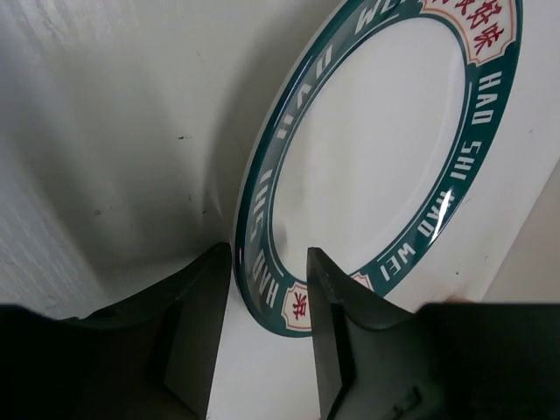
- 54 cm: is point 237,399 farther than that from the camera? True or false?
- False.
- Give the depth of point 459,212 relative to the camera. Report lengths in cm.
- Around 33.7 cm.
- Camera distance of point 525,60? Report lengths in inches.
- Around 10.1 in.
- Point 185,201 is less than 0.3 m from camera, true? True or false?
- True.
